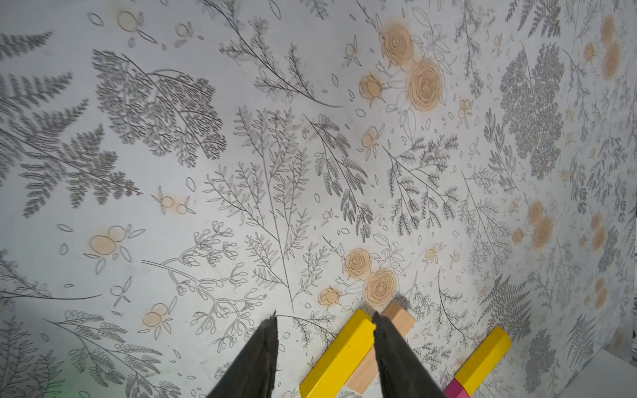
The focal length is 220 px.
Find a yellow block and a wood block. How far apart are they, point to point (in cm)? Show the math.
Yellow block: at (326, 379), depth ~ 20.8 cm
Wood block: at (357, 382), depth ~ 22.4 cm
Difference in the image plane ~ 3.4 cm
Depth difference = 22.4 - 20.8 = 1.6 cm
Distance = sqrt(difference in the image plane**2 + depth difference**2) = sqrt(3.4**2 + 1.6**2) = 3.8 cm
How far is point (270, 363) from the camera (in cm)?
8.1
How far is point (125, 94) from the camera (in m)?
0.129
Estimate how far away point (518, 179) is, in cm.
27.0
